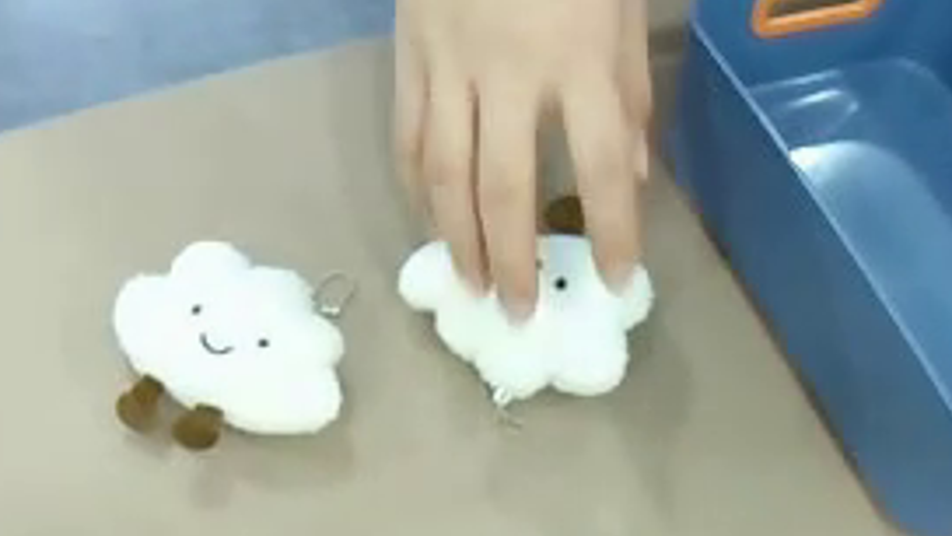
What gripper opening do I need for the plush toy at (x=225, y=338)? 0.092 m
